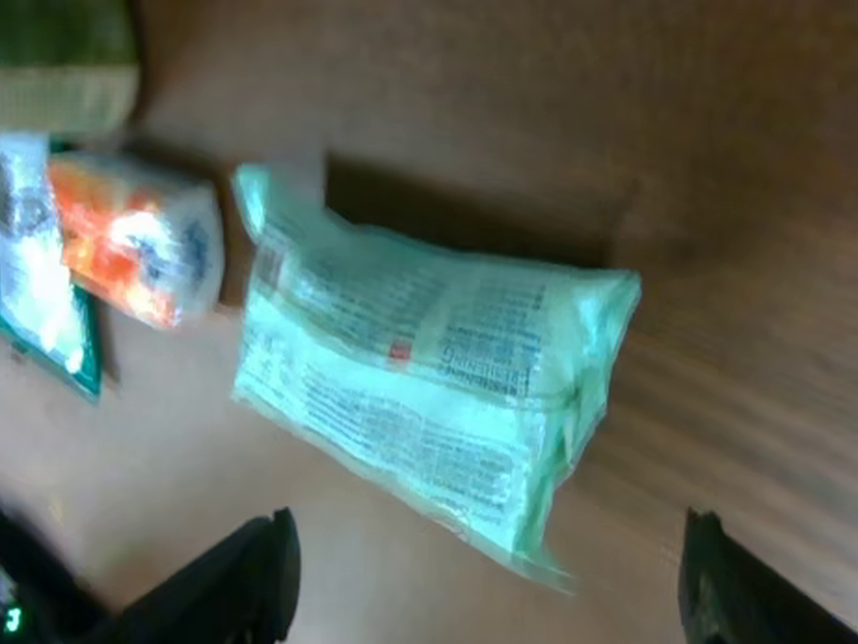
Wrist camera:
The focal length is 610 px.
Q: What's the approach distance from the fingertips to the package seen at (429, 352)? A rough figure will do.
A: 5 cm.
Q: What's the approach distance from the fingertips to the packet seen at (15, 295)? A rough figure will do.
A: 21 cm.
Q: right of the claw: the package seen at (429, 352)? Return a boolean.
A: False
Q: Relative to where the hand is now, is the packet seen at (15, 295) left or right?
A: Left.
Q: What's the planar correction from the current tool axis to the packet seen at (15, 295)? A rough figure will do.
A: 23 cm left, then 4 cm down.
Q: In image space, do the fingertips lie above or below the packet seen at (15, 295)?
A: Below.
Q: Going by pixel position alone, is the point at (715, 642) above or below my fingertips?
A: Below.
